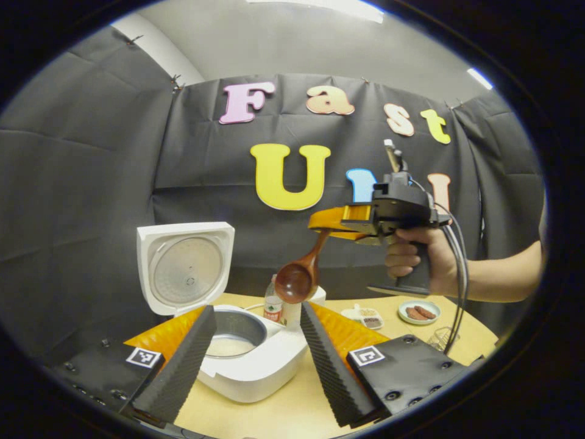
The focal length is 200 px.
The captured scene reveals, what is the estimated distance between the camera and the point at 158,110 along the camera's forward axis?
726 mm

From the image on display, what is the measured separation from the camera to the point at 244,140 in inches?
33.72

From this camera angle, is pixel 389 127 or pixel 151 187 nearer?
pixel 151 187

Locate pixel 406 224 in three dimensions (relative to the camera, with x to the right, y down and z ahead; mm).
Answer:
(156, 6, 231)

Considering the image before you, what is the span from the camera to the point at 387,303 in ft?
2.735

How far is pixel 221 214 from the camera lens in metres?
0.856

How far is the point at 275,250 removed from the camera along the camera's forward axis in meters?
0.886

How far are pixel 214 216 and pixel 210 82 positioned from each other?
974 millimetres

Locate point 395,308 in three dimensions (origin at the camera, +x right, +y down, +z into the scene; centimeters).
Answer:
(53.1, 48.2, 77.1)

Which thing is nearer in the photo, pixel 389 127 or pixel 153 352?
pixel 153 352

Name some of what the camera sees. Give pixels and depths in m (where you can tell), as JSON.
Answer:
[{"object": "wooden spoon", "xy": [299, 277]}, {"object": "small dish", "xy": [419, 311]}, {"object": "bottle", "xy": [272, 302], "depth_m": 0.648}, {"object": "rice cooker", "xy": [251, 359], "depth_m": 0.260}, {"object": "bench", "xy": [288, 408]}, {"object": "divided tray", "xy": [365, 317], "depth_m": 0.702}]

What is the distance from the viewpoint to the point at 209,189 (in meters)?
0.846

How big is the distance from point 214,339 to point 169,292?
0.273 m

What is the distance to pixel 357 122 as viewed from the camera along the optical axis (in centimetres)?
87.7

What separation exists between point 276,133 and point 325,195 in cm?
41.5

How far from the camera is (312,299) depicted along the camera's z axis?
2.060 ft

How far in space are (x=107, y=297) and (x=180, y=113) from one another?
3.804ft

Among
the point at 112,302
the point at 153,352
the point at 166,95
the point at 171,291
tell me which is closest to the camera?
the point at 153,352
